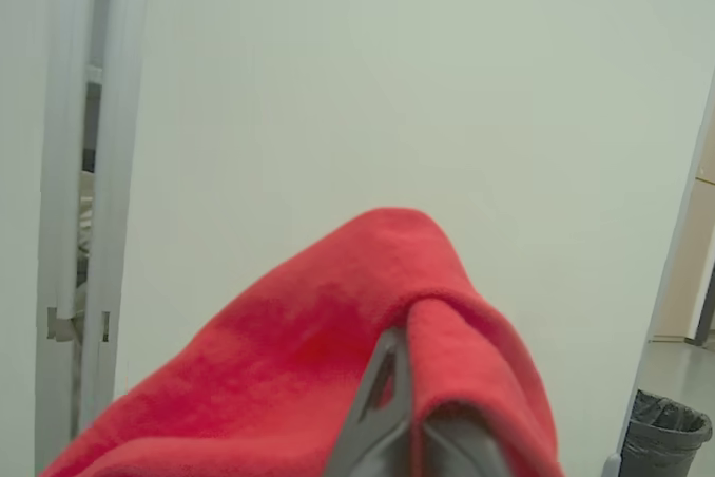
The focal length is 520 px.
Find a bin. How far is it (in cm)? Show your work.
Position in the image: (657, 450)
Endpoints: (621, 450), (690, 468)
Span in pixels = sqrt((690 - 621)^2 + (468 - 450)^2) = 71 px
Real span: about 15.5 cm
Depth = focal length * real span / span in pixels = 520 * 15.5 / 71 = 113.5 cm
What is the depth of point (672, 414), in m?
1.259
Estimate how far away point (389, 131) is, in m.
0.696
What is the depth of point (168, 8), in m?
0.547
